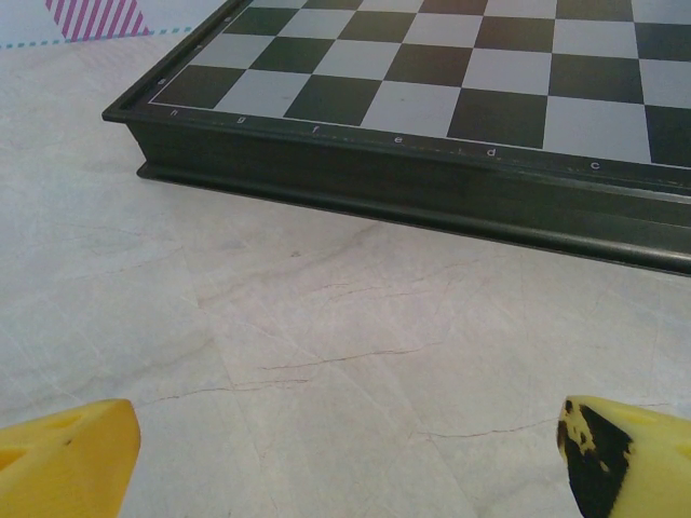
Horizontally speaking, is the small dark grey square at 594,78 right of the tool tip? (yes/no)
yes

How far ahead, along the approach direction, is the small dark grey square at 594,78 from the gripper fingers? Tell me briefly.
About 153 mm along the axis.

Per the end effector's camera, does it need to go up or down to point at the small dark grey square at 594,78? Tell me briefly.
Nudge it up.

